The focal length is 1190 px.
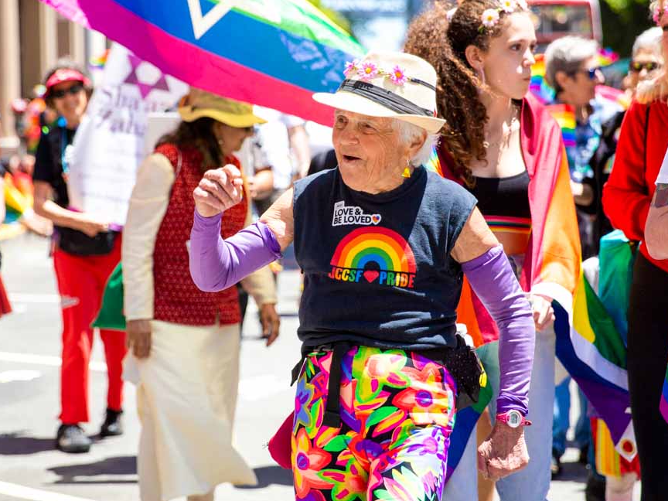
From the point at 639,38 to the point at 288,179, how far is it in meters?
2.75

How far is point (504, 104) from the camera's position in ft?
13.7

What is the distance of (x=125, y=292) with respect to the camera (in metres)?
4.95

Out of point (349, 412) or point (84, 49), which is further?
point (84, 49)

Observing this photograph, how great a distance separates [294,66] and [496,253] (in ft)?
5.79

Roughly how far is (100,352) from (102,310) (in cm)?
478

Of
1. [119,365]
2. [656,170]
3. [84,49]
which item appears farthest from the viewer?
[84,49]

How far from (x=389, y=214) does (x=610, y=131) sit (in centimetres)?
277

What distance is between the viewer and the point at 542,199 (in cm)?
405

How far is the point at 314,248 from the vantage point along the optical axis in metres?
3.27

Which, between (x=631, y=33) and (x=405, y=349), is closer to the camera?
(x=405, y=349)

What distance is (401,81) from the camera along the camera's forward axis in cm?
324

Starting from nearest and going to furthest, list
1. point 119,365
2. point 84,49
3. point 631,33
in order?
point 119,365 < point 84,49 < point 631,33

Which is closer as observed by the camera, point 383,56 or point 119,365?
point 383,56

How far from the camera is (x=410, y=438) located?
3129 millimetres

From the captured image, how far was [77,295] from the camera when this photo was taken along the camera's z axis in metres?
6.99

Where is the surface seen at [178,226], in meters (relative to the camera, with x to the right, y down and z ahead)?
(-0.65, -0.10, 4.97)

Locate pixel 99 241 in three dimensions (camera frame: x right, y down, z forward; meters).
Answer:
(-1.36, -0.05, 6.88)

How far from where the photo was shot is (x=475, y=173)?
4085mm

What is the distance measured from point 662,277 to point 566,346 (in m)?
0.53

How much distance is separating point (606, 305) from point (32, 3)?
3490cm

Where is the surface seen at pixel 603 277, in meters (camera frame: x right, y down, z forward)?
(1.06, 0.11, 4.75)

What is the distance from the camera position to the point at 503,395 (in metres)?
3.34
